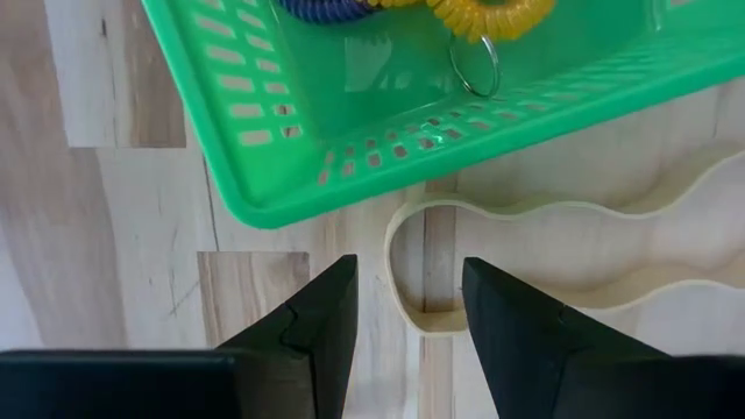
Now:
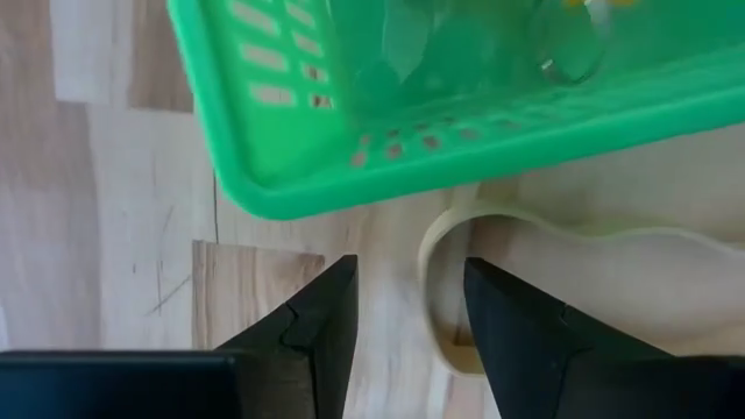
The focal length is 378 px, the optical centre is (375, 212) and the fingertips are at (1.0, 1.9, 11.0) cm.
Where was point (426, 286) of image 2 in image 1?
[391, 266]
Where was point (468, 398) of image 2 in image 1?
[439, 356]
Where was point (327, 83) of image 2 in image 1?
[295, 113]
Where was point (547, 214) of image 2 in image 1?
[482, 200]
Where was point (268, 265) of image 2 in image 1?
[262, 265]
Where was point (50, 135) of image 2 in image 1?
[66, 177]
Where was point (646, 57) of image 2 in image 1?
[535, 75]
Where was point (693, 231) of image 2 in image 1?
[594, 202]
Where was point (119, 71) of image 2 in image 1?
[120, 117]
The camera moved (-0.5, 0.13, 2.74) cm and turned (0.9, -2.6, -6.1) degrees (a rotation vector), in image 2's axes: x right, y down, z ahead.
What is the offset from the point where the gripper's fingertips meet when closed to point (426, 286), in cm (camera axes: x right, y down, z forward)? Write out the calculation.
Match in image 1: (391, 266)
Lens distortion: small
With the camera's turn undone = (391, 266) rotated by (-0.9, 2.6, 6.1) degrees = (402, 275)
Disparity in x = 402 - 426 = -24 px
Pixels from centre = 402 - 375 = 27 px
Depth = (focal length * move right - pixels from centre * move ahead) / disparity = (378 * (-0.5) - 27 * 2.74) / (-24) = (-189 - 73.98) / (-24) = -262.98 / (-24) = 11.0 cm
Right of the camera = (x - centre x) * depth / focal length = (426 - 375) * 11.0 / 378 = 1.5 cm
Down from the camera = (y - centre y) * depth / focal length = (286 - 212) * 11.0 / 378 = 2.2 cm
Offset = (right, down, depth) - fingertips = (1.5, 2.2, 11.0) - (1.0, 1.9, 11.0) = (0.5, 0.3, 0.0) cm
Between the fingers? yes
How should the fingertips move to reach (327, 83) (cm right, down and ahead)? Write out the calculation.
Match in image 1: (295, 113)
Lens distortion: small
With the camera's turn undone = (295, 113) rotated by (-0.9, 2.6, 6.1) degrees = (324, 113)
Disparity in y = 113 - 83 = 30 px
Pixels from centre = 113 - 212 = -99 px
Depth = (focal length * move down - pixels from centre * move ahead) / disparity = (378 * 0.13 - (-99) * 2.74) / 30 = (49.14 - (-271.26)) / 30 = 320.4 / 30 = 10.7 cm
Right of the camera = (x - centre x) * depth / focal length = (327 - 375) * 10.7 / 378 = -1.4 cm
Down from the camera = (y - centre y) * depth / focal length = (83 - 212) * 10.7 / 378 = -3.7 cm
Offset = (right, down, depth) - fingertips = (-1.4, -3.7, 10.7) - (1.0, 1.9, 11.0) = (-2.4, -5.6, -0.3) cm
Between the fingers? no
